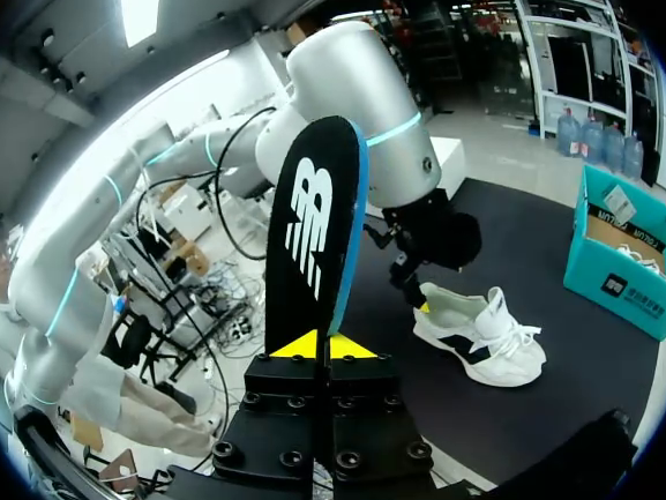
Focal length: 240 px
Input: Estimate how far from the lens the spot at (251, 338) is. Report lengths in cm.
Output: 165.3cm
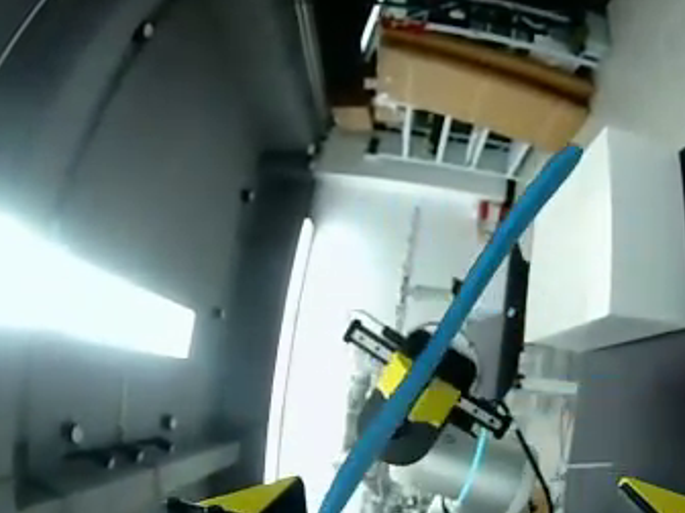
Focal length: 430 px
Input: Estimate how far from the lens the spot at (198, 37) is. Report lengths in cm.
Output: 355.3cm
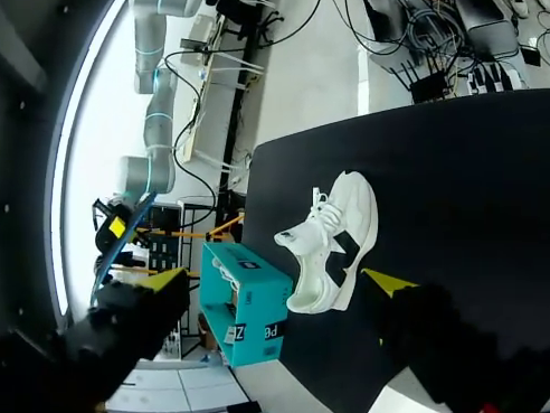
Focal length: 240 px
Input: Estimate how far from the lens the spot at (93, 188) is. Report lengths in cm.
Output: 247.8cm
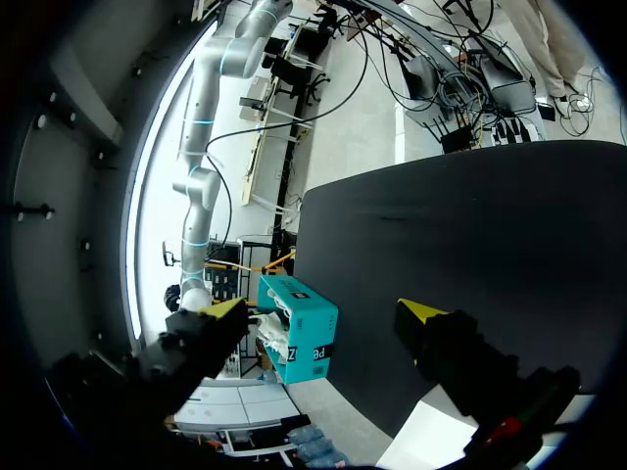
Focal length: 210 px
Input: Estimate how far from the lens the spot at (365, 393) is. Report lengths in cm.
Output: 42.9cm
